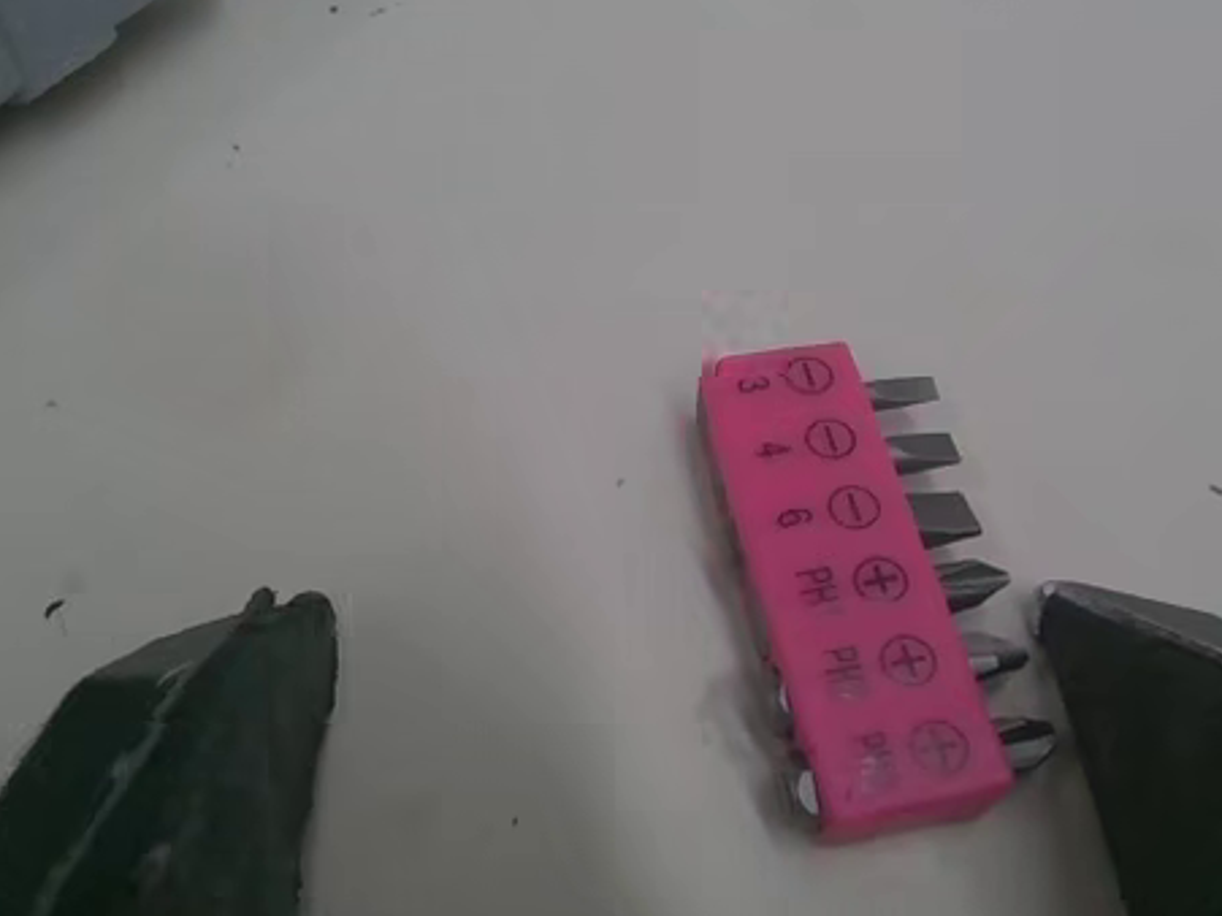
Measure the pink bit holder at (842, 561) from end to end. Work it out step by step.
Real span ≈ 4.6 cm
Edge pixels: (777, 351), (923, 822)
Apparent span = √((923 − 777)² + (822 − 351)²) = 493 px
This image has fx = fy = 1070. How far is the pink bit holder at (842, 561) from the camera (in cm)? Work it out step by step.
Depth = focal length × real span ÷ apparent span = 1070 × 4.6 ÷ 493 = 10.0 cm
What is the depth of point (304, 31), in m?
0.14
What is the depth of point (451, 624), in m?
0.10
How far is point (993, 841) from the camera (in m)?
0.09
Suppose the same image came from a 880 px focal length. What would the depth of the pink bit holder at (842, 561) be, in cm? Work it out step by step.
Depth = focal length × real span ÷ apparent span = 880 × 4.6 ÷ 493 = 8.2 cm
